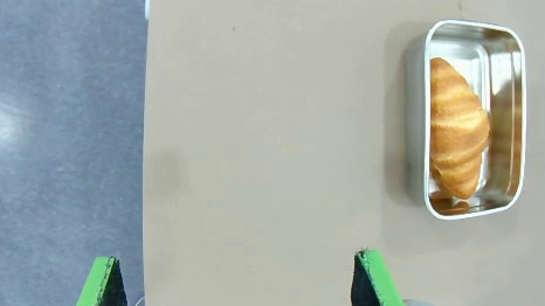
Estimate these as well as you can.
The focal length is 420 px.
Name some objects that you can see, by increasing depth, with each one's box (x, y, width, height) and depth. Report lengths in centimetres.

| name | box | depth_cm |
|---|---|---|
| croissant | [430, 58, 60, 142] | 36.8 |
| metal tray | [406, 20, 119, 200] | 40.8 |

